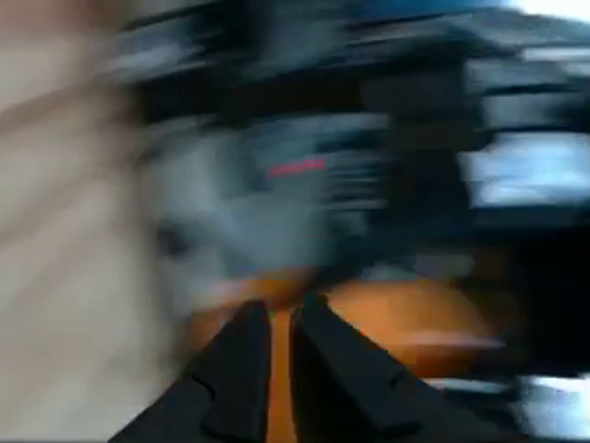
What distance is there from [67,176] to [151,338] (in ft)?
0.82

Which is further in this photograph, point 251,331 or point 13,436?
point 13,436

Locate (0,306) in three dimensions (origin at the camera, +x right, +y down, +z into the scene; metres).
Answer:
(-0.218, 0.063, 0.398)

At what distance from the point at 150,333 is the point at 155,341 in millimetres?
22

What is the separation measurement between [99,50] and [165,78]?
98mm

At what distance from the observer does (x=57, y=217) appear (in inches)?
18.83

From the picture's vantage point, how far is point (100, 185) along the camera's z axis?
55.8 cm

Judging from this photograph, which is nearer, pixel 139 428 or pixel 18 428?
pixel 139 428

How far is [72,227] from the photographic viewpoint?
501 mm

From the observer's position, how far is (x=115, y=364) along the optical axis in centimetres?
57.0

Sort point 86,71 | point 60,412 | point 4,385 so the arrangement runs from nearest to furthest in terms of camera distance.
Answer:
1. point 4,385
2. point 60,412
3. point 86,71

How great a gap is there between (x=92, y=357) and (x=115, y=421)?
0.08 meters

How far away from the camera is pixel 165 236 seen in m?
0.72

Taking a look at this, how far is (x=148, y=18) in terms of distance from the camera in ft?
2.22

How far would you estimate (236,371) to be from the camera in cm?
7.4

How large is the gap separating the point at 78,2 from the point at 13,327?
0.32 metres

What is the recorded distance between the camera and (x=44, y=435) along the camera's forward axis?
17.43 inches

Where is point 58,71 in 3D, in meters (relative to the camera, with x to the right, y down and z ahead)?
(-0.213, -0.135, 0.489)

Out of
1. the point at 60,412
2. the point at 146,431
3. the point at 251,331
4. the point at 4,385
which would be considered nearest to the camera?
the point at 146,431

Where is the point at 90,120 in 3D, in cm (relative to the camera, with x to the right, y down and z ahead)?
(-20.3, -10.0, 54.3)

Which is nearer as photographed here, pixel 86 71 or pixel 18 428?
pixel 18 428

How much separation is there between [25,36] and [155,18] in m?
0.28

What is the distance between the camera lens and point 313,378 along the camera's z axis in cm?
8.3
